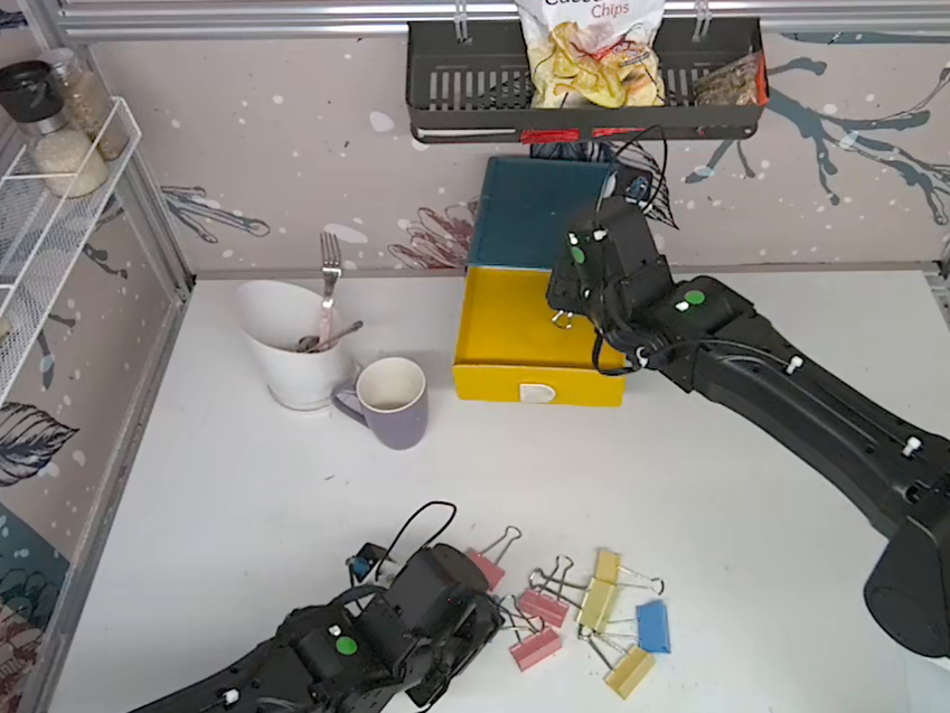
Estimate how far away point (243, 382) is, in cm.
108.0
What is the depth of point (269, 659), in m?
0.57
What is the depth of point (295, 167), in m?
1.14
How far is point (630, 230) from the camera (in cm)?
64.0
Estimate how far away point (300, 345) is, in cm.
109.9
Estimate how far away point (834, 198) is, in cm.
121.1
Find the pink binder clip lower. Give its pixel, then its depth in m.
(526, 651), 0.861 m
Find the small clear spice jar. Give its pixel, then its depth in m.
(92, 112), 0.874 m
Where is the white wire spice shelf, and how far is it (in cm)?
(30, 207), 86.5 cm
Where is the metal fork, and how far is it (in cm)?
(330, 249), 104.0 cm
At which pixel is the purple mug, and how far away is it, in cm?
(391, 393), 101.5 cm
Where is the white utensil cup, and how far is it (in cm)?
(282, 322), 105.3 cm
